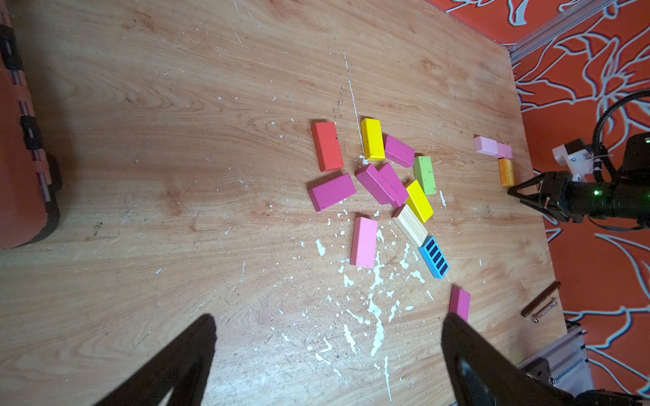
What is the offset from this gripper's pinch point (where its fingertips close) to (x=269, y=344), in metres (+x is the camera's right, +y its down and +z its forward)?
(-0.062, 0.095, 0.144)

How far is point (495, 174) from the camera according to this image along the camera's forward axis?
19.74 inches

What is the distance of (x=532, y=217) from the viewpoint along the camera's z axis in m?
0.546

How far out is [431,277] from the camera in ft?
1.183

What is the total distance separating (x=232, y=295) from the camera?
231mm

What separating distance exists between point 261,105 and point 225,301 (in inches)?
8.33

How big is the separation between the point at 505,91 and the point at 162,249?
792 mm

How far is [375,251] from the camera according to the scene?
321 millimetres

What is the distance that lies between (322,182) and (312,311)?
0.481ft

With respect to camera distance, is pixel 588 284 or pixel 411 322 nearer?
pixel 411 322

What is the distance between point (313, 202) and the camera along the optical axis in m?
0.283

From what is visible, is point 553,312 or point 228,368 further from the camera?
point 553,312

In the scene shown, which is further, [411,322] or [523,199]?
[523,199]

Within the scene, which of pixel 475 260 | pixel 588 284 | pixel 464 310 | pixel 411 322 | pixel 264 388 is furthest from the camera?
pixel 588 284

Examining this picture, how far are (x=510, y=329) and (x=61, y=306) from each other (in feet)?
2.062

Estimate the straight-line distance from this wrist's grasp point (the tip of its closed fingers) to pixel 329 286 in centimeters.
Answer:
19.2

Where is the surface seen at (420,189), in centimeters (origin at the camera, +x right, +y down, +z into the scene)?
(14.7, -1.1, 36.2)

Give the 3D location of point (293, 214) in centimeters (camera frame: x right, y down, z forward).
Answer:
(-4.2, 2.0, 27.5)

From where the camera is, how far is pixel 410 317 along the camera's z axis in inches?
12.93

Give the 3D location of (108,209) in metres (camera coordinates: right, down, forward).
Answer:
(-0.193, 0.011, 0.199)

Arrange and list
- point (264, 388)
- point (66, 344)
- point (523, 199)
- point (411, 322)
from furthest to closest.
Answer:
point (523, 199)
point (411, 322)
point (264, 388)
point (66, 344)

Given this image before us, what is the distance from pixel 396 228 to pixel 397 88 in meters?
0.230

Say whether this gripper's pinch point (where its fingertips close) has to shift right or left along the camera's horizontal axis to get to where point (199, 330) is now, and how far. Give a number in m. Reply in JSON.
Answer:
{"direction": "left", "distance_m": 0.048}

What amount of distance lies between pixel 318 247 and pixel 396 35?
395mm

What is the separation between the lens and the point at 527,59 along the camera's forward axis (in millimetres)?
682

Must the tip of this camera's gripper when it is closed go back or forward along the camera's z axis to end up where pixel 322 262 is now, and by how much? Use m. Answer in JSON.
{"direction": "forward", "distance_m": 0.187}

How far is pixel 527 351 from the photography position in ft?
1.454
